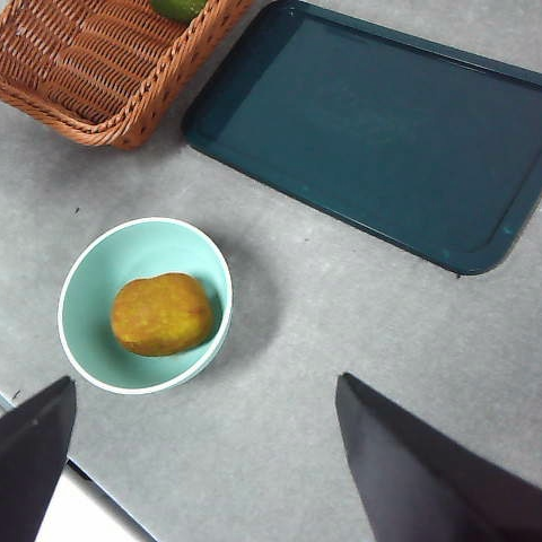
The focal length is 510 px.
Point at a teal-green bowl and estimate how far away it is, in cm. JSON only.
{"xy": [145, 247], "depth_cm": 37.7}
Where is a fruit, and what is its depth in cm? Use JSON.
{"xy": [163, 316], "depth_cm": 33.7}
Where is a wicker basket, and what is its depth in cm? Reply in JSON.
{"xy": [95, 68], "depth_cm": 48.3}
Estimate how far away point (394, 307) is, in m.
0.34
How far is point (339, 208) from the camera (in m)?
0.37
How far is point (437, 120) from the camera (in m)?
0.38
